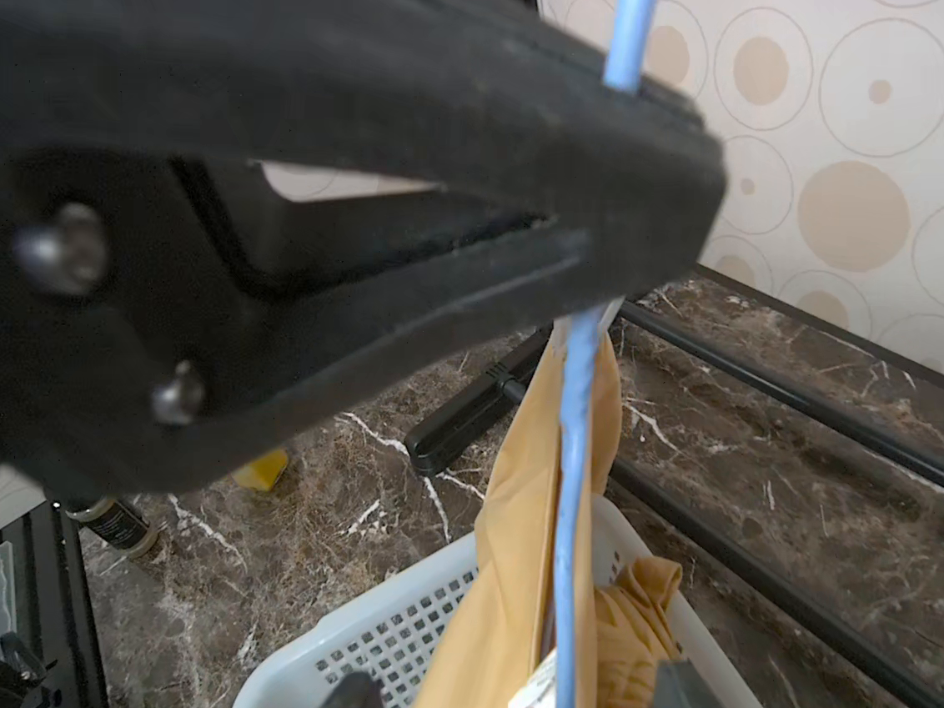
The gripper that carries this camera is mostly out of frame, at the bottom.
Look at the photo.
Camera view: the basket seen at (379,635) left or right of the gripper?
From the hand's current position, the basket is to the left.
How far is it, along the gripper's heading, from the fingertips to the basket? A rough figure will do.
Only counting the approach direction, the basket is forward of the fingertip plane by 191 mm.
